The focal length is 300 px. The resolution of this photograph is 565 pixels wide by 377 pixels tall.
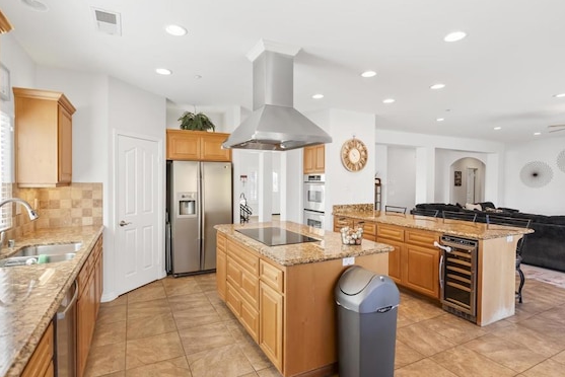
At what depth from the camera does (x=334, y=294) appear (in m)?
2.18

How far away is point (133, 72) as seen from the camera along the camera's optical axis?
3367 millimetres

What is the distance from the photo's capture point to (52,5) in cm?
210

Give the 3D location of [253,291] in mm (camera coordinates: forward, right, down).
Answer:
(2531, -249, 861)

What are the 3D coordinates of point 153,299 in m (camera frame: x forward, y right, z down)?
(3.57, -1.54, 1.32)

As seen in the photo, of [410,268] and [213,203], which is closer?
[410,268]

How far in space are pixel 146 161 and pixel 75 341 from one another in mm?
2627

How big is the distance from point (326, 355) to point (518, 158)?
10.1 metres

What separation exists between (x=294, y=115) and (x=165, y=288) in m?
2.83

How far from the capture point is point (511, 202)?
9525 mm

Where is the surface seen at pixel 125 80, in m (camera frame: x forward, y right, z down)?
(3.65, -1.92, -1.32)

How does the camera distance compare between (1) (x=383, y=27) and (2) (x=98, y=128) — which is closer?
(1) (x=383, y=27)

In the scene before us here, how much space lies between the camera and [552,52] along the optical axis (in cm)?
286

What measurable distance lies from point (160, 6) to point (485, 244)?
11.4ft

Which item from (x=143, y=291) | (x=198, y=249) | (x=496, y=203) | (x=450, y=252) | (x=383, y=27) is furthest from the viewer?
(x=496, y=203)

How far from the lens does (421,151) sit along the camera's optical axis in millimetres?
7708

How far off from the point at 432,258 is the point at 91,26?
3986 mm

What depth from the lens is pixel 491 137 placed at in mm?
8188

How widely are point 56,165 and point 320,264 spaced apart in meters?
2.52

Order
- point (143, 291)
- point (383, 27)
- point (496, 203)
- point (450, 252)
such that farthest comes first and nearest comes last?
point (496, 203) > point (143, 291) > point (450, 252) > point (383, 27)

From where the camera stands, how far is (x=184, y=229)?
4.43 metres

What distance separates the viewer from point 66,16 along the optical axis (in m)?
2.24
